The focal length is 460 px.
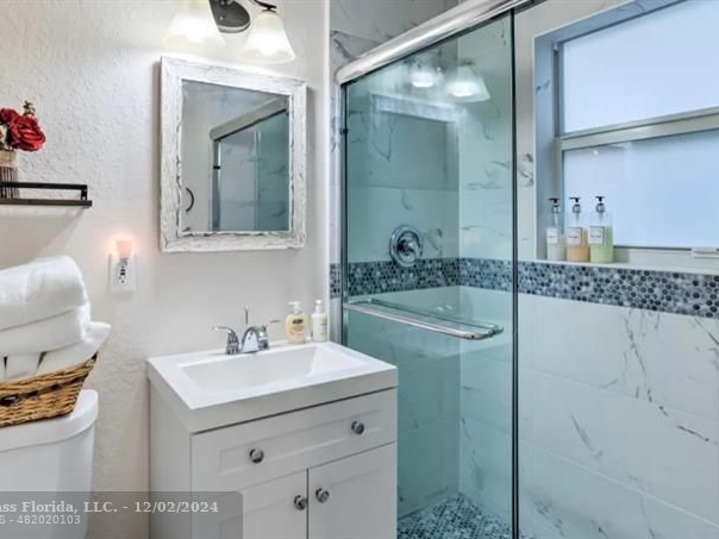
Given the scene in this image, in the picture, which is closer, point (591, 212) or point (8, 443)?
point (8, 443)

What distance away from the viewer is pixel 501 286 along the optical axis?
1507 millimetres

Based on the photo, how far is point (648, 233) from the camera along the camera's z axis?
64.7 inches

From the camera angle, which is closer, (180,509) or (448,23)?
(180,509)

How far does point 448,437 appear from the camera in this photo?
184 centimetres

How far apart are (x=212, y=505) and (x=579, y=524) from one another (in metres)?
1.35

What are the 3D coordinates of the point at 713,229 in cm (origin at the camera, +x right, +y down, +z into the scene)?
(108, -12, 149)

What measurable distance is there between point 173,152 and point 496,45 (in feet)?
3.46

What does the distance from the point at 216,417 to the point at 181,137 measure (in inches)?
34.8

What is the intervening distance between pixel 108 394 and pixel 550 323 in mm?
1559

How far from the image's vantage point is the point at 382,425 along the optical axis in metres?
1.40

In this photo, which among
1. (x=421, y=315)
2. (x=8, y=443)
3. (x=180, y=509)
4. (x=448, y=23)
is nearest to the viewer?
(x=8, y=443)

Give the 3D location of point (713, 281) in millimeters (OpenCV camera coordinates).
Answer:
(1007, 34, 1389)

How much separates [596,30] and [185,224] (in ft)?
5.37

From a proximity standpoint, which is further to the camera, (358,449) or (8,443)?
(358,449)

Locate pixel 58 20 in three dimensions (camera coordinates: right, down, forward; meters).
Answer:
(-0.86, -0.71, 1.27)

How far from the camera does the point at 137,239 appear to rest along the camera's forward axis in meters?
1.40

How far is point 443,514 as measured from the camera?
1893 millimetres

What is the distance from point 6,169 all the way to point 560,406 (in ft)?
6.30

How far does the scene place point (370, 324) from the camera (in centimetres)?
179

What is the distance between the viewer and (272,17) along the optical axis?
1.51 m

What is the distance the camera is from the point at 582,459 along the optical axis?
171 centimetres

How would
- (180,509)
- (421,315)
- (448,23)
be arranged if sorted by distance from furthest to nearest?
(421,315) → (448,23) → (180,509)
